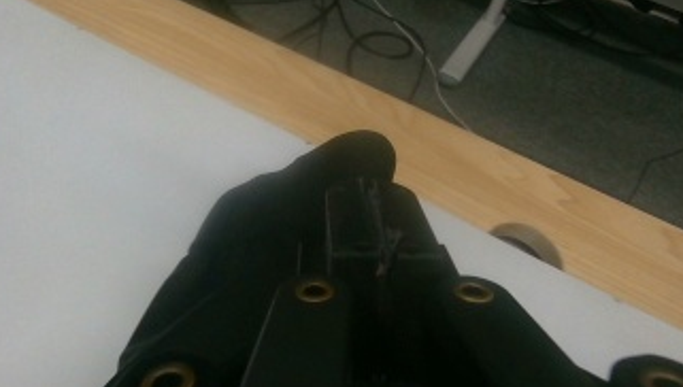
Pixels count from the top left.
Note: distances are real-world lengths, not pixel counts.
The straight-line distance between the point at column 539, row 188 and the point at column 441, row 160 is 7.1cm.
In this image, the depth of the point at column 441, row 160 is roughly 33.5cm.
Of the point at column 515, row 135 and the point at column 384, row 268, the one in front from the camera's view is the point at column 384, row 268.
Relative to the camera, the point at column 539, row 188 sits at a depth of 33.2cm.
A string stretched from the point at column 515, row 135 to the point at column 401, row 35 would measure 48.0cm.
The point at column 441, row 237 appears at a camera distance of 26.9cm.
